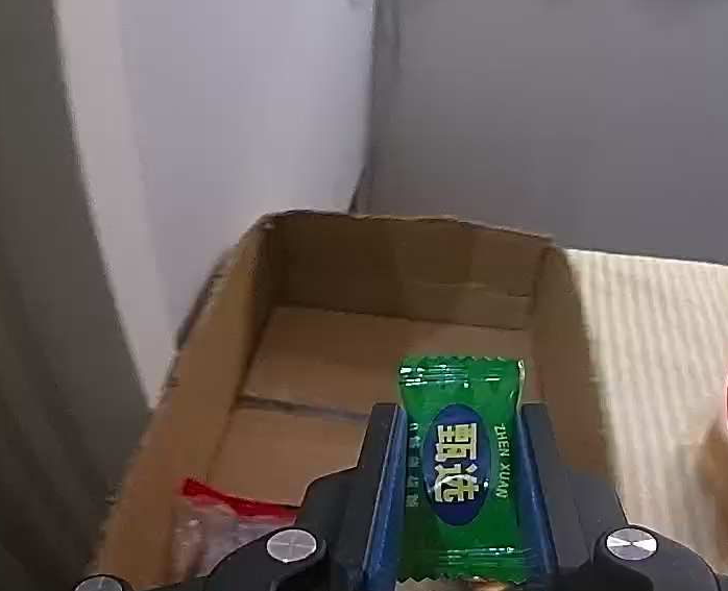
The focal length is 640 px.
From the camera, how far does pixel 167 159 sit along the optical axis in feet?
0.784

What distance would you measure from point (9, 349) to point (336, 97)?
40.9 centimetres

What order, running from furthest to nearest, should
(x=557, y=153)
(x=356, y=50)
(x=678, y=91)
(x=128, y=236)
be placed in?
(x=557, y=153)
(x=678, y=91)
(x=356, y=50)
(x=128, y=236)

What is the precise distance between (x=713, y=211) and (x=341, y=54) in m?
0.598

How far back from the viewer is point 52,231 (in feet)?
0.603

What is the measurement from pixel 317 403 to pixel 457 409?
0.655 ft

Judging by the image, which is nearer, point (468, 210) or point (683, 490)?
point (683, 490)

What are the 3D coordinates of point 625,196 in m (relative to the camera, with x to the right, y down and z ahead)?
(0.363, -0.138, 0.836)

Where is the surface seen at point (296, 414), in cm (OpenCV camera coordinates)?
(-3.3, 5.7, 30.6)

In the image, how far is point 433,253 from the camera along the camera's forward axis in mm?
342

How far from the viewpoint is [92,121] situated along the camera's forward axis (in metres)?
0.168

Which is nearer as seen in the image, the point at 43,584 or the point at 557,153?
the point at 43,584

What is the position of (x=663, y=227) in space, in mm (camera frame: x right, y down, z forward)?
(433, -96, 856)

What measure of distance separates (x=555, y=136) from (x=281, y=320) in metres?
0.575

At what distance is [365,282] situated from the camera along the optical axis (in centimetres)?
35.6

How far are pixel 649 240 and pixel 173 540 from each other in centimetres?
82.9

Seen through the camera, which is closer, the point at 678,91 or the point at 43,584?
the point at 43,584

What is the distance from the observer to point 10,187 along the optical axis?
0.578ft

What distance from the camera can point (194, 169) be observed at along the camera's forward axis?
26.9 cm

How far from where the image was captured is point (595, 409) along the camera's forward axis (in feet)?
0.780

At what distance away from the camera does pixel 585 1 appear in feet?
2.231

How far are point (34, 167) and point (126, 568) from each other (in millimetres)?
130

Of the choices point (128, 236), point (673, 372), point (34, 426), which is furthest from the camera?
point (673, 372)
